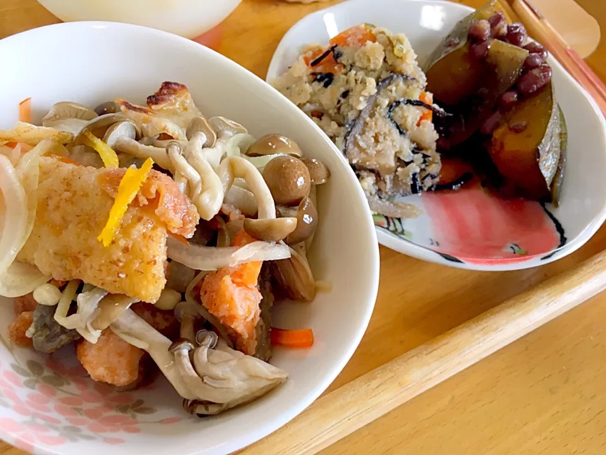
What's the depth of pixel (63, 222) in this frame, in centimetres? About 21.5 centimetres
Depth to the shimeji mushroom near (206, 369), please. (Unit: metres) About 0.220 metres
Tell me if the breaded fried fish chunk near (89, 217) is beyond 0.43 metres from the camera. No
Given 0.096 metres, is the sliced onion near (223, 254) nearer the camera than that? No
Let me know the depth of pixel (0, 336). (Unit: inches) About 9.0 inches
